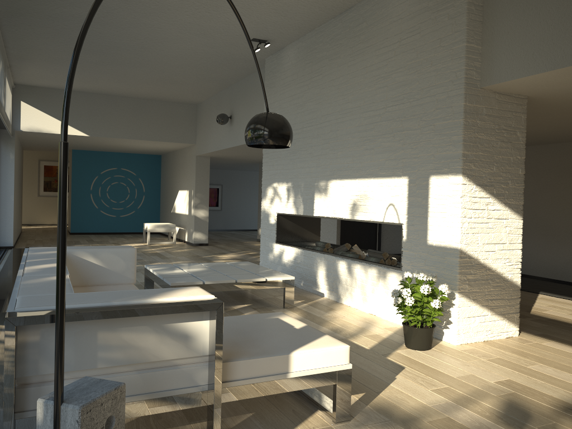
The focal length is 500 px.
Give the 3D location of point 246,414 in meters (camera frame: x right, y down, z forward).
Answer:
(-0.20, 1.02, 2.44)

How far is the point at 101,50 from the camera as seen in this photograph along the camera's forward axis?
6.84 m

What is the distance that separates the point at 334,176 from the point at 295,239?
1.68 metres

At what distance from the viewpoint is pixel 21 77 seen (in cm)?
858

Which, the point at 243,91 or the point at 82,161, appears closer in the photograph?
the point at 243,91

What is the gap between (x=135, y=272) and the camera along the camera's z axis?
12.7 ft

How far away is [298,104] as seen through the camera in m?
6.09

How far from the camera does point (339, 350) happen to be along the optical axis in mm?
2364

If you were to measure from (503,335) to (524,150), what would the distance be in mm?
1500

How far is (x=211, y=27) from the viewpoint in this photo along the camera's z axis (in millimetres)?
5797

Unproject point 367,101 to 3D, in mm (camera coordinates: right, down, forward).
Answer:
(790, -1031, 4784)

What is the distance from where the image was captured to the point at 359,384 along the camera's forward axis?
9.45ft

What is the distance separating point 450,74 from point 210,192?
12272 mm

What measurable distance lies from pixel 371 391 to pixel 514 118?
8.16 feet

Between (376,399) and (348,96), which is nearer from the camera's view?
(376,399)

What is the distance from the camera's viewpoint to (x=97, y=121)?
32.1ft

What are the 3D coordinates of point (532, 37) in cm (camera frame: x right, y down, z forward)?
(168, -116, 337)

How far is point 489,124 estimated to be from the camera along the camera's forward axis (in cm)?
382

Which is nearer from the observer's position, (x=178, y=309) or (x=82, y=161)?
(x=178, y=309)

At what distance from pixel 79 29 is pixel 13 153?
4.22 m

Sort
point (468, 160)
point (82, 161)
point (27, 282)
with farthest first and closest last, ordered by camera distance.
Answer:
point (82, 161) > point (468, 160) > point (27, 282)

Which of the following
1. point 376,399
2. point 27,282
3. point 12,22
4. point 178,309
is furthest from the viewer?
point 12,22

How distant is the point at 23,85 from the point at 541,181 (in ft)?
29.5
